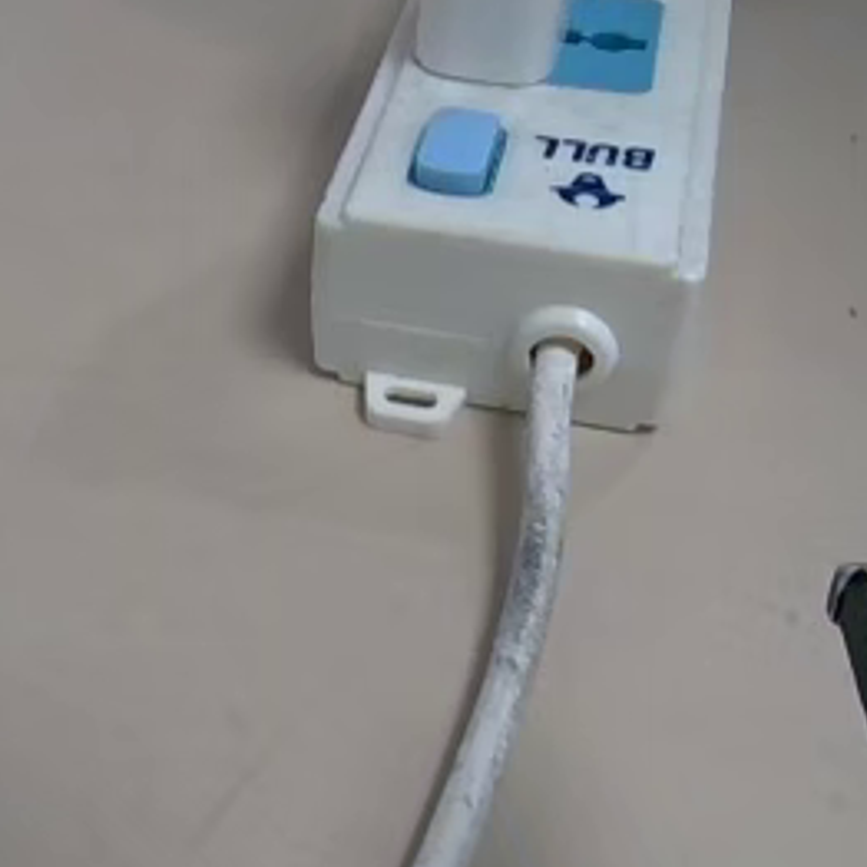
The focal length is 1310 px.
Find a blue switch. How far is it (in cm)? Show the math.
Position in the image: (455, 153)
Edge pixels: (418, 142), (498, 162)
Size in pixels = √((498 - 418)² + (162 - 142)²) = 82 px
Real size ≈ 1.2 cm
Depth = focal length × real size / size in pixels = 1310 × 1.2 / 82 = 19.2 cm
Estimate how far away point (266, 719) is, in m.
0.169
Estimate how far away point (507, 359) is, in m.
0.195
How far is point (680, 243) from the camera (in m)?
0.179
